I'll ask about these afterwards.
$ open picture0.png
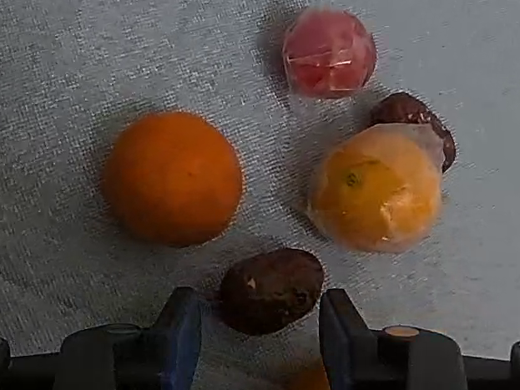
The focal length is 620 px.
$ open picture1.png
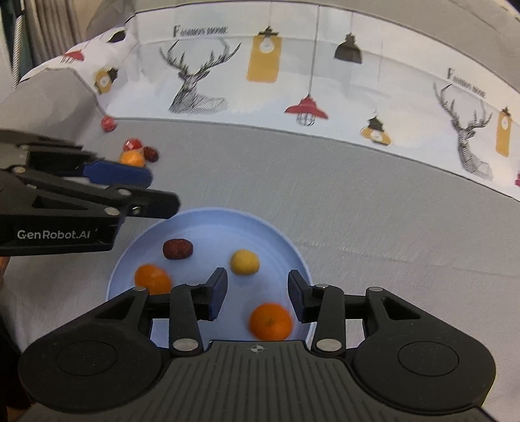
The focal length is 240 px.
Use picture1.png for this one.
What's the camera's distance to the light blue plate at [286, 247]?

242 mm

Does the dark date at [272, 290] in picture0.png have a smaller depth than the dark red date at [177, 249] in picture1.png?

Yes

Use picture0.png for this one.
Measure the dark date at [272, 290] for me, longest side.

34 mm

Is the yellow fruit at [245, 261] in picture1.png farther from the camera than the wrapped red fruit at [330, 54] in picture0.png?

Yes

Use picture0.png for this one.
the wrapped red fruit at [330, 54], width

31 mm

